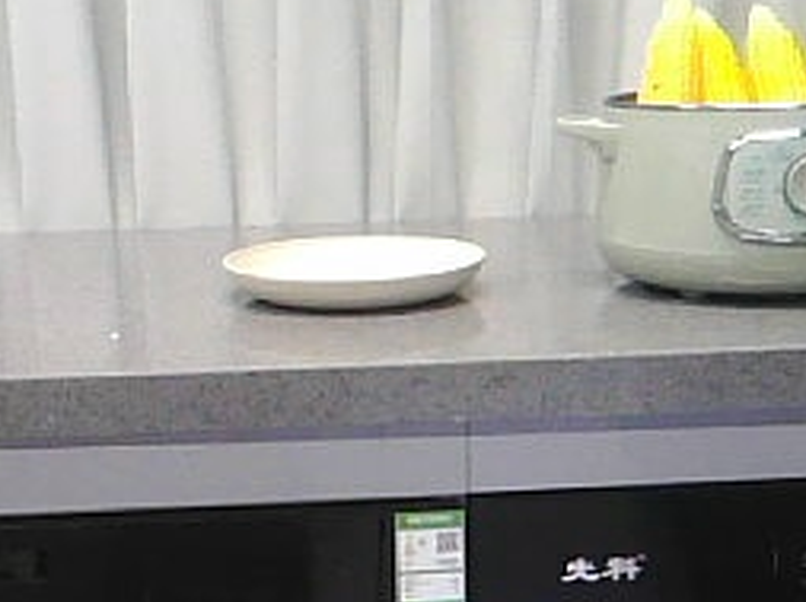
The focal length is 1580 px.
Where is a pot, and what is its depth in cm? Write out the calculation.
Position in the image: (727, 195)
Edges: (770, 107), (777, 292)
Apparent size = sqrt((777 - 770)^2 + (292 - 107)^2) = 185 px
Physical size ≈ 12.1 cm
Depth = focal length * physical size / apparent size = 1580 * 12.1 / 185 = 103.3 cm
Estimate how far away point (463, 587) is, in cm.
101.4
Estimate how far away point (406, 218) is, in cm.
156.5
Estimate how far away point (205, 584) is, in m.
1.004
